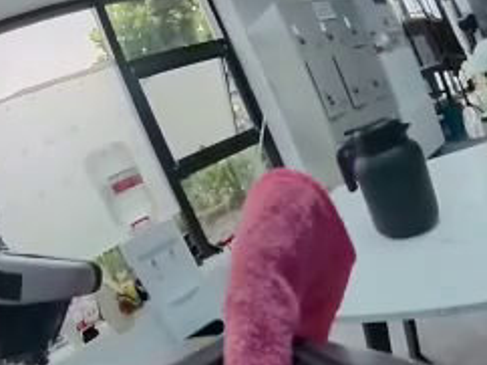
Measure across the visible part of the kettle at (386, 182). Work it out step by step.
True size ≈ 12.5 cm
Opposite edges: (363, 192), (426, 165)
Size in pixels = √((426 − 363)² + (192 − 165)²) = 69 px
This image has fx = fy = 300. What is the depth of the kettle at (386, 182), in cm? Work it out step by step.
Distance = focal length × true size ÷ size in pixels = 300 × 12.5 ÷ 69 = 54.3 cm
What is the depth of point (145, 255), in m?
1.499
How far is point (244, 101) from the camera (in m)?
2.578
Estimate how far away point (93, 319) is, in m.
1.746
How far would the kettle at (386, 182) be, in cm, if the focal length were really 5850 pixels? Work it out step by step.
Distance = focal length × true size ÷ size in pixels = 5850 × 12.5 ÷ 69 = 1059.8 cm
